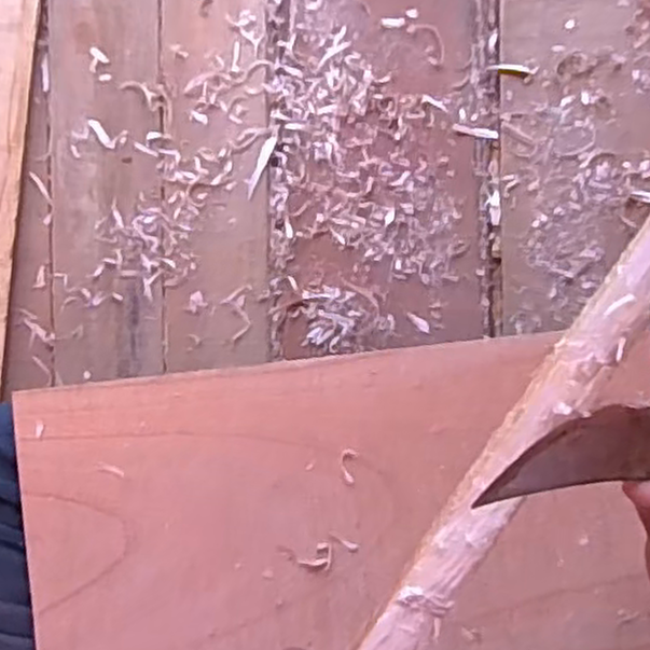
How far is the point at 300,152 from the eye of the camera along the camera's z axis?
64.8cm

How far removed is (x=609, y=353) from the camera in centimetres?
21.3

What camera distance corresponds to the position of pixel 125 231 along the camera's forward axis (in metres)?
0.651

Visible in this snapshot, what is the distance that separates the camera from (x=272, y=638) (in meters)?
0.393

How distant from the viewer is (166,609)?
1.289 ft

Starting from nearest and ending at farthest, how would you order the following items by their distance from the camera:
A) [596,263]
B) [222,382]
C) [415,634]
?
1. [415,634]
2. [222,382]
3. [596,263]

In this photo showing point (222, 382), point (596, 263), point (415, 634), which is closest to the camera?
point (415, 634)

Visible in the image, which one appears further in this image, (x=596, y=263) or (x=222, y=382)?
(x=596, y=263)

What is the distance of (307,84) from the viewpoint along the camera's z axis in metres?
0.652

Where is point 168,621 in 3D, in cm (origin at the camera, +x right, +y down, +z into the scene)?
(-7.9, 15.0, 39.2)

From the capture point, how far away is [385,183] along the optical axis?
64.5cm

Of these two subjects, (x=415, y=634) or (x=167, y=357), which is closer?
(x=415, y=634)

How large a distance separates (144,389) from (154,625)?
11.9 cm

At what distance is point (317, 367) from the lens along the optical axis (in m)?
0.409

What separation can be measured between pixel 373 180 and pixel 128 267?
0.208 metres

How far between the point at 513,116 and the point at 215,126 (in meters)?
0.234

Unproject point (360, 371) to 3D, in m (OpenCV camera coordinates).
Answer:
(0.018, 0.025, 0.412)

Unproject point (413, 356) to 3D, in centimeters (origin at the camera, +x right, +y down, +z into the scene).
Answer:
(4.5, 1.7, 41.6)

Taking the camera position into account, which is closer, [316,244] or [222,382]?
[222,382]

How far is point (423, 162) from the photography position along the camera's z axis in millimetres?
644

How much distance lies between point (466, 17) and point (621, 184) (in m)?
0.178

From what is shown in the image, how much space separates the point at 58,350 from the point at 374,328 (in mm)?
257

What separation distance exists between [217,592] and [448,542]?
0.650 ft
